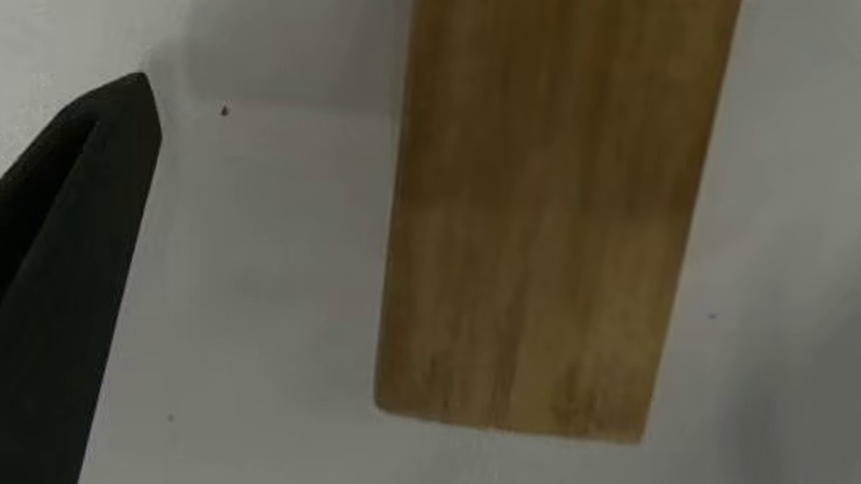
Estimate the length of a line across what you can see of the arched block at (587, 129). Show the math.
Physical size ≈ 2.9 cm
Edge pixels: (403, 103), (708, 147)
Size in the image = sqrt((708 - 403)^2 + (147 - 103)^2) = 308 px
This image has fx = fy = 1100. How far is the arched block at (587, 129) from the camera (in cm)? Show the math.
Depth = focal length * physical size / size in the image = 1100 * 2.9 / 308 = 10.4 cm
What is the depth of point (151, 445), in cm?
15.4
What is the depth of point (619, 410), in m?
0.11
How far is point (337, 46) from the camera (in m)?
0.13
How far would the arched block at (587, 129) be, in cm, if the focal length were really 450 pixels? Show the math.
Depth = focal length * physical size / size in the image = 450 * 2.9 / 308 = 4.2 cm
